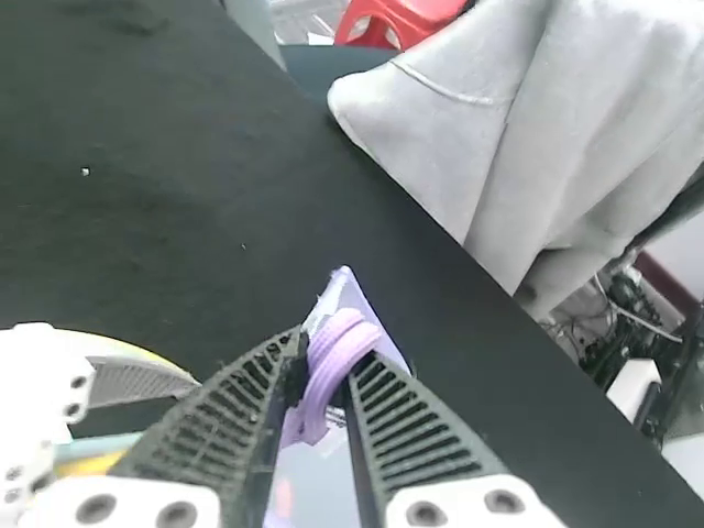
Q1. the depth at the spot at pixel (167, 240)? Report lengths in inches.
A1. 16.7 inches.

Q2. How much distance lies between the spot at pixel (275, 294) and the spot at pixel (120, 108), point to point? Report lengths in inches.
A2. 9.3 inches.

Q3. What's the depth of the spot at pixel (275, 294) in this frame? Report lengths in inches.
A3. 16.9 inches.

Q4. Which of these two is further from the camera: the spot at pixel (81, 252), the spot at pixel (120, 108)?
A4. The spot at pixel (120, 108).

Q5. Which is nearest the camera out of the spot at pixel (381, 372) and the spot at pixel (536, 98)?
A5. The spot at pixel (381, 372).

